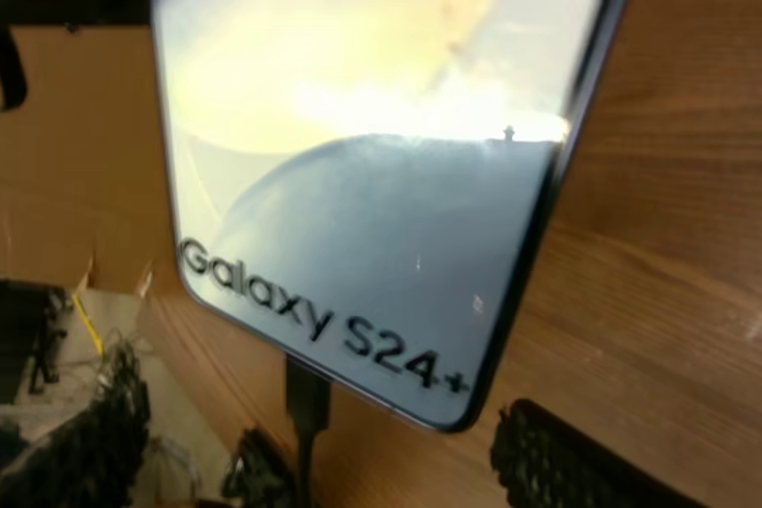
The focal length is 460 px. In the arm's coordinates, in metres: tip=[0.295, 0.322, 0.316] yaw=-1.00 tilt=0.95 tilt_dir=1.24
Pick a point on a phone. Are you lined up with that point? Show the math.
Phone: pixel (370, 117)
Where the gripper would land if lowered vertically: (622, 387)
Offset right in the picture ≈ 0.032 m (measured in the arm's xy plane; from this camera angle, the point appears left of the landing spot)
Offset up in the picture ≈ 0.046 m
Picture right, in the arm's axes = (cos(yaw), sin(yaw)) = (cos(-1.00), sin(-1.00)) = (0.540, -0.841)
Picture up, in the arm's axes = (-sin(yaw), cos(yaw)) = (0.841, 0.540)
Move = offset right * picture right + offset up * picture up = 0.032 * (0.540, -0.841) + 0.046 * (0.841, 0.540) = (0.056, -0.002) m
Target = tip + move = (0.295, 0.322) + (0.056, -0.002) = (0.351, 0.320) m
Distance to move = sqrt(0.056^2 + (-0.002)^2) = 0.056 m
Lined up (within 0.02 m)? 0.056 >= 0.02, so no
